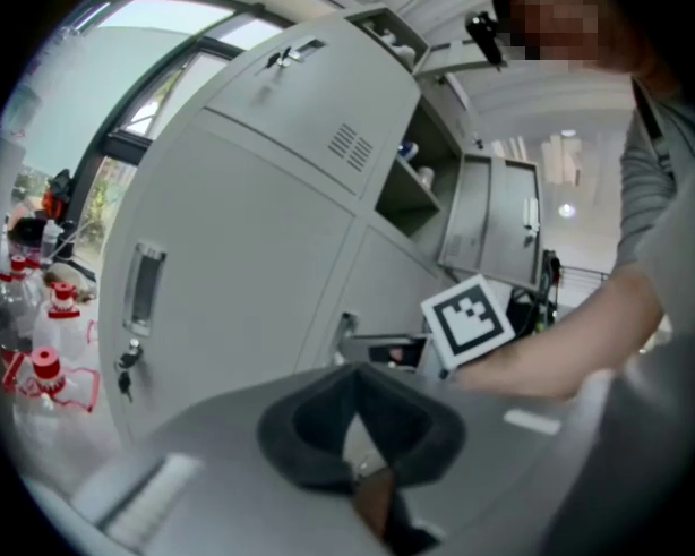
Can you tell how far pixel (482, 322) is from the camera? 4.8 inches
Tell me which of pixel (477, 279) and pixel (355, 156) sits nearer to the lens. pixel (477, 279)
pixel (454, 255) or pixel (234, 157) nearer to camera pixel (234, 157)
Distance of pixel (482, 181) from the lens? 15.3 inches
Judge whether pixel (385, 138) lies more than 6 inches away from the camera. yep
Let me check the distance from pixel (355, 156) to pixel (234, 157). 7.0 inches
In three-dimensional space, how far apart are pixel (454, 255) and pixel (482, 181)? 10.2 inches
